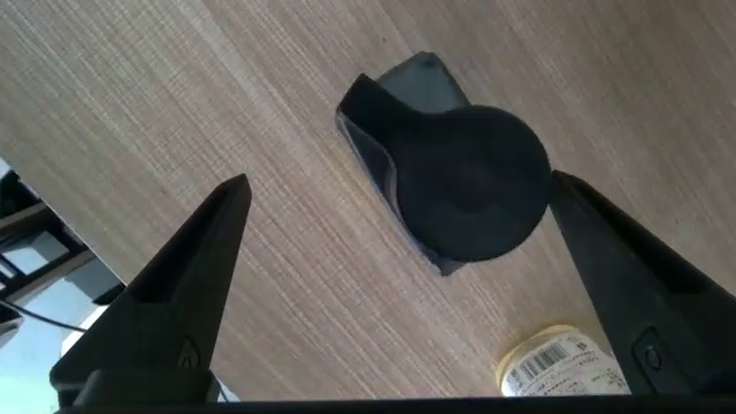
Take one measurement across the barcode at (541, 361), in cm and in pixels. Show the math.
Real size ≈ 2.7 cm
Edges: (523, 373), (563, 347)
Size in pixels = sqrt((563 - 523)^2 + (373 - 347)^2) = 48 px
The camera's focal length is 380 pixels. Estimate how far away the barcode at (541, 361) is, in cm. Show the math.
Depth = focal length * real size / size in pixels = 380 * 2.7 / 48 = 21.4 cm
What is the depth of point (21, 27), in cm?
17.8
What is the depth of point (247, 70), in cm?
18.9
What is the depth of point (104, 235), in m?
0.197
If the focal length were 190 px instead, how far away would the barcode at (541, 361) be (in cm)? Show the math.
Depth = focal length * real size / size in pixels = 190 * 2.7 / 48 = 10.7 cm
